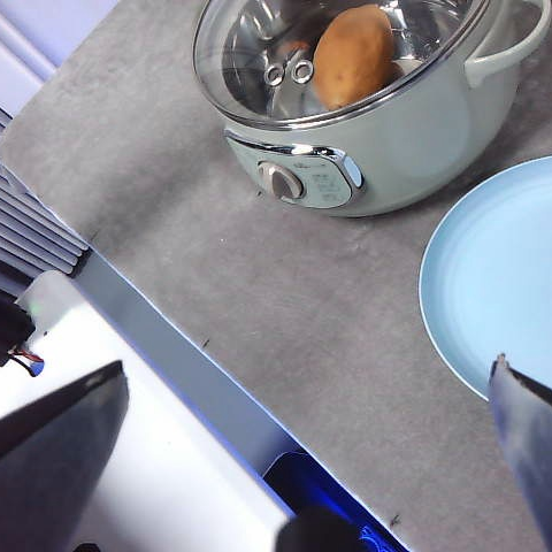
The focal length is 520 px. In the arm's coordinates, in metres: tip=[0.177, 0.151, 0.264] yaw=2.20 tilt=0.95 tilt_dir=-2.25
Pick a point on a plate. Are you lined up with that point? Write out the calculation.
Plate: at (545, 267)
Spot straight below the gripper: (438, 500)
Offset right in the picture ≈ 0.096 m
Offset up in the picture ≈ 0.150 m
Picture right, in the arm's axes = (cos(yaw), sin(yaw)) = (cos(2.20), sin(2.20)) = (-0.589, 0.808)
Picture up, in the arm's axes = (-sin(yaw), cos(yaw)) = (-0.808, -0.589)
Move = offset right * picture right + offset up * picture up = 0.096 * (-0.589, 0.808) + 0.150 * (-0.808, -0.589) = (-0.178, -0.011) m
New position = tip + move = (0.177, 0.151) + (-0.178, -0.011) = (-0.001, 0.140) m
Length of the move = sqrt((-0.178)^2 + (-0.011)^2) = 0.178 m
Lined up (within 0.02 m)? 0.178 >= 0.02, so no
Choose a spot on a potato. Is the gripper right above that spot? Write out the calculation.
Potato: at (353, 52)
Spot straight below the gripper: (438, 500)
Offset right in the picture ≈ -0.014 m
Offset up in the picture ≈ 0.308 m
Picture right, in the arm's axes = (cos(yaw), sin(yaw)) = (cos(2.20), sin(2.20)) = (-0.589, 0.808)
Picture up, in the arm's axes = (-sin(yaw), cos(yaw)) = (-0.808, -0.589)
Move = offset right * picture right + offset up * picture up = -0.014 * (-0.589, 0.808) + 0.308 * (-0.808, -0.589) = (-0.241, -0.193) m
New position = tip + move = (0.177, 0.151) + (-0.241, -0.193) = (-0.064, -0.042) m
Length of the move = sqrt((-0.241)^2 + (-0.193)^2) = 0.309 m
Lined up (within 0.02 m)? 0.309 >= 0.02, so no
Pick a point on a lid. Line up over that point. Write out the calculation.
Lid: at (253, 45)
Spot straight below the gripper: (438, 500)
Offset right in the picture ≈ -0.106 m
Offset up in the picture ≈ 0.364 m
Picture right, in the arm's axes = (cos(yaw), sin(yaw)) = (cos(2.20), sin(2.20)) = (-0.589, 0.808)
Picture up, in the arm's axes = (-sin(yaw), cos(yaw)) = (-0.808, -0.589)
Move = offset right * picture right + offset up * picture up = -0.106 * (-0.589, 0.808) + 0.364 * (-0.808, -0.589) = (-0.232, -0.300) m
New position = tip + move = (0.177, 0.151) + (-0.232, -0.300) = (-0.055, -0.149) m
Length of the move = sqrt((-0.232)^2 + (-0.300)^2) = 0.379 m
Lined up to begin with (within 0.02 m)? 0.379 >= 0.02, so no
